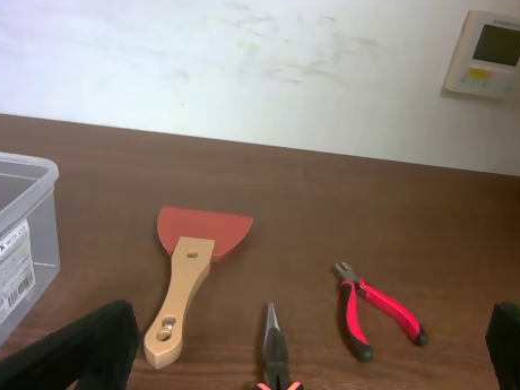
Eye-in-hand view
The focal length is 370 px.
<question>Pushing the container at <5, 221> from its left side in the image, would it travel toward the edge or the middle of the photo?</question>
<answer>The middle.</answer>
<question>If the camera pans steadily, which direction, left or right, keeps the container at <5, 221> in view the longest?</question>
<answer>Left.</answer>
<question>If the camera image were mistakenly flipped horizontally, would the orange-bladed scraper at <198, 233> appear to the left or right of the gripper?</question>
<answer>Right.</answer>
